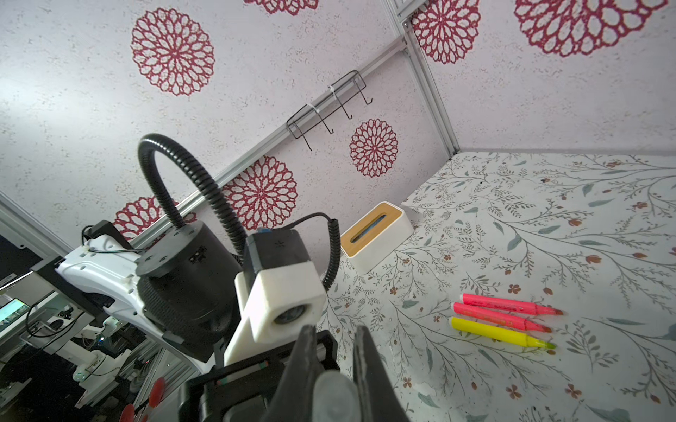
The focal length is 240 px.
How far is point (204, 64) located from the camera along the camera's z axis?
57.1cm

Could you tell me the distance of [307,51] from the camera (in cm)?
63.6

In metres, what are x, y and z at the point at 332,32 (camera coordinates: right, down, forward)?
(-0.010, -0.444, 0.646)

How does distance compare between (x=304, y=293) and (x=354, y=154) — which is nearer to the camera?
(x=304, y=293)

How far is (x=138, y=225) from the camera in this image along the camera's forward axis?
23.44 inches

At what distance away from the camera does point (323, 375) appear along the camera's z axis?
2.71 inches

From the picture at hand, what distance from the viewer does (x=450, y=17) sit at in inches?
22.76

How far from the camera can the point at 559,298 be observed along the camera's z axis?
1.048 feet

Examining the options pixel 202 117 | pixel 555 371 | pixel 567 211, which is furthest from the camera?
pixel 202 117

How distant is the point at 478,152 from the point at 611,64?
1.008 ft

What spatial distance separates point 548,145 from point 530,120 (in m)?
0.070

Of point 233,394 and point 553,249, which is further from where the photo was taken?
point 553,249

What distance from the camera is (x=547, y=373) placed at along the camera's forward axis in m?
0.272

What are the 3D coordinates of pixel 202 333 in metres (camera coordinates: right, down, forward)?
(-0.104, 0.094, 0.184)

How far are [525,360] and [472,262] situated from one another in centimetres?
16.8

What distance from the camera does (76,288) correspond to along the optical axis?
0.312 metres

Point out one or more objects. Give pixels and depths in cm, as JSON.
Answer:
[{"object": "yellow pen", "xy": [501, 334], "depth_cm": 31.7}]

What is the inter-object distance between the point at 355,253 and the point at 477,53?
54.6cm
